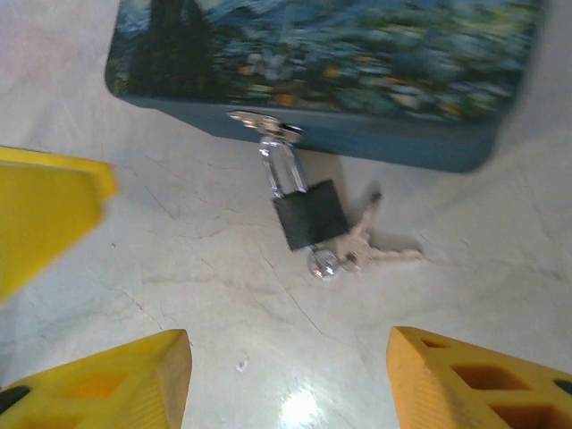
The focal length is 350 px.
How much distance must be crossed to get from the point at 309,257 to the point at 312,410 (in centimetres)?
7.9

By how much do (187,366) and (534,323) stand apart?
0.449 ft

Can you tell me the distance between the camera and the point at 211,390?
210 mm

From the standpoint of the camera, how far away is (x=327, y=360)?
0.589 feet

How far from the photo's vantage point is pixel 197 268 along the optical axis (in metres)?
0.225

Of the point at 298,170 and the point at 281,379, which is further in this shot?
the point at 281,379

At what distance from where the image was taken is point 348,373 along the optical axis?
174mm

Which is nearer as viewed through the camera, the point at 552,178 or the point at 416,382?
the point at 416,382

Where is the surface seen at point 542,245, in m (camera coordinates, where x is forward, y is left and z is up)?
(0.143, -0.107, -0.012)

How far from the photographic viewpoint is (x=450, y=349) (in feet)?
0.249

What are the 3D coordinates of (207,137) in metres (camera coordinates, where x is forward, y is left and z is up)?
(0.232, 0.049, 0.052)

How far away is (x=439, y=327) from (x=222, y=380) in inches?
4.97

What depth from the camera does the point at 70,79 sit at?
316 millimetres

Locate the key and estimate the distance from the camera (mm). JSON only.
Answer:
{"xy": [383, 253], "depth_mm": 172}

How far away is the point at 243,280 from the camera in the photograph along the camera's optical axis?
0.208 meters

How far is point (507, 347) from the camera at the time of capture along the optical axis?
145mm

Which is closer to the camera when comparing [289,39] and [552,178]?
[289,39]

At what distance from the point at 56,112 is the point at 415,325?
1.133 feet
